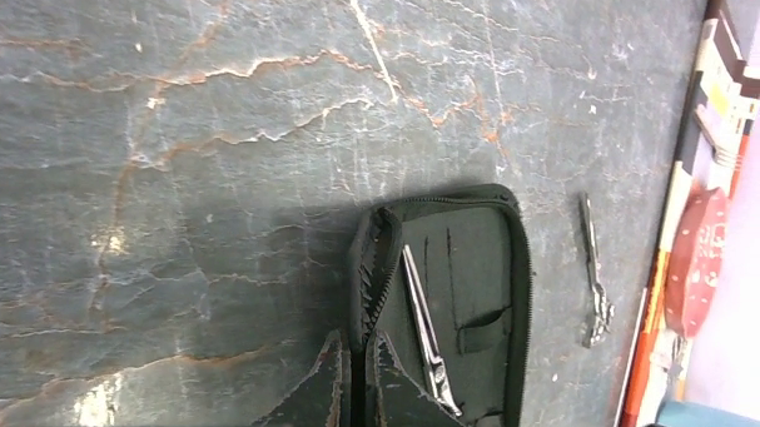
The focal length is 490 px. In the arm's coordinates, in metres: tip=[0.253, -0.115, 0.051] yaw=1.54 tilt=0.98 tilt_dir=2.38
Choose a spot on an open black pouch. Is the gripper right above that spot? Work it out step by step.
Open black pouch: pixel (485, 264)
Going straight down, the gripper lands at: (275, 311)
Error right in the picture ≈ 0.134 m
Error up in the picture ≈ 0.001 m
Picture right, in the arm's axes = (cos(yaw), sin(yaw)) = (cos(1.54), sin(1.54)) = (0.031, 1.000)
Picture up, in the arm's axes = (-sin(yaw), cos(yaw)) = (-1.000, 0.031)
Move = error right × picture right + error up × picture up = 0.134 × (0.031, 1.000) + 0.001 × (-1.000, 0.031) = (0.003, 0.134) m
Target = tip + move = (0.253, -0.115) + (0.003, 0.134) = (0.256, 0.019) m
Distance to move = √(0.003² + 0.134²) = 0.134 m
Lined up (within 0.02 m)? 0.134 ≥ 0.02, so no
